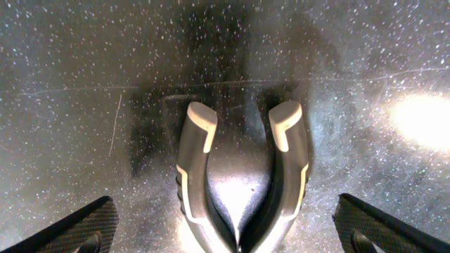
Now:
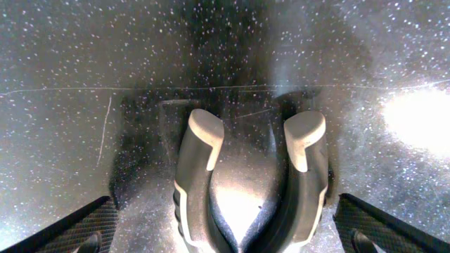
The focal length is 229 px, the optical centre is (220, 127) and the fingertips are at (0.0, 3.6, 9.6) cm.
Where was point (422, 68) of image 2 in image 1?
[382, 62]
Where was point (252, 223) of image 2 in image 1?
[246, 205]
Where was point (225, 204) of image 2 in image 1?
[222, 187]
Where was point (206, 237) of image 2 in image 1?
[205, 214]
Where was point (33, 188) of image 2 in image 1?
[53, 177]
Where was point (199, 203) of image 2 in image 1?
[198, 183]
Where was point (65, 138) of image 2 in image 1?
[81, 131]
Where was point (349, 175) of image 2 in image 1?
[329, 158]
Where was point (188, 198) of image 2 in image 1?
[189, 178]
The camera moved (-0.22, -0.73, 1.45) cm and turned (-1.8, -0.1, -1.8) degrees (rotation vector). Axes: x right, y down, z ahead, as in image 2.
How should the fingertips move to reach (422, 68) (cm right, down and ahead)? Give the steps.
Same point in image 1: (382, 62)
Lens distortion: small
Corrected for the turn = (382, 62) rotated by (1.8, 0.1, 1.8) degrees = (386, 59)
Shift in x = 386 - 422 = -36 px
Pixels from centre = 386 - 220 = 166 px
Depth = (focal length * move right - pixels from centre * move ahead) / shift = (229 * (-0.22) - 166 * 1.45) / (-36) = (-50.38 - 240.7) / (-36) = -291.08 / (-36) = 8.1 cm
Right of the camera = (x - centre x) * depth / focal length = (422 - 220) * 8.1 / 229 = 7.1 cm
Down from the camera = (y - centre y) * depth / focal length = (68 - 127) * 8.1 / 229 = -2.1 cm
Offset = (right, down, depth) - fingertips = (7.1, -2.1, 8.1) - (0.0, 3.6, 9.6) = (7.1, -5.7, -1.5) cm
Is that point where the fingertips would close? no
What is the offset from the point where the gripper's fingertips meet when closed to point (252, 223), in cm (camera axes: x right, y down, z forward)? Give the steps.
Same point in image 1: (246, 205)
Lens distortion: small
Corrected for the turn = (246, 205) rotated by (1.8, 0.1, 1.8) degrees = (244, 198)
Shift in y = 198 - 223 = -25 px
Pixels from centre = 198 - 127 = 71 px
Depth = (focal length * move down - pixels from centre * move ahead) / shift = (229 * (-0.73) - 71 * 1.45) / (-25) = (-167.17 - 102.95) / (-25) = -270.12 / (-25) = 10.8 cm
Right of the camera = (x - centre x) * depth / focal length = (252 - 220) * 10.8 / 229 = 1.5 cm
Down from the camera = (y - centre y) * depth / focal length = (223 - 127) * 10.8 / 229 = 4.5 cm
Offset = (right, down, depth) - fingertips = (1.5, 4.5, 10.8) - (0.0, 3.6, 9.6) = (1.5, 0.9, 1.2) cm
Is that point where the fingertips would close? maybe
